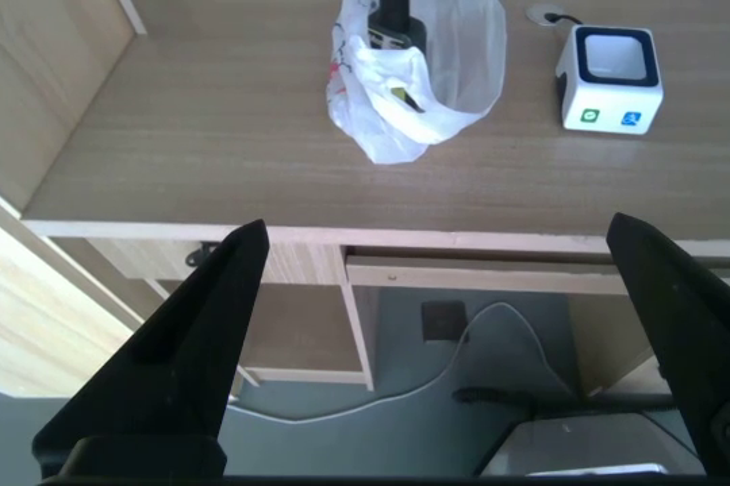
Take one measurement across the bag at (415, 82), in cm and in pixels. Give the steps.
Physical size ≈ 20.0 cm
Opposite edges: (327, 82), (503, 82)
Size in the image = 503 - 327 = 176 px
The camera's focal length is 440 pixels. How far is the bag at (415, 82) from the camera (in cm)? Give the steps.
Distance = focal length · physical size / size in the image = 440 · 20.0 / 176 = 50.0 cm
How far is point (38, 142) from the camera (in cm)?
45.8
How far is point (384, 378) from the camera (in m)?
1.05
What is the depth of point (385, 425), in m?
0.99
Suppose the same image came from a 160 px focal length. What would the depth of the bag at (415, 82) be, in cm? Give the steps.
Distance = focal length · physical size / size in the image = 160 · 20.0 / 176 = 18.2 cm
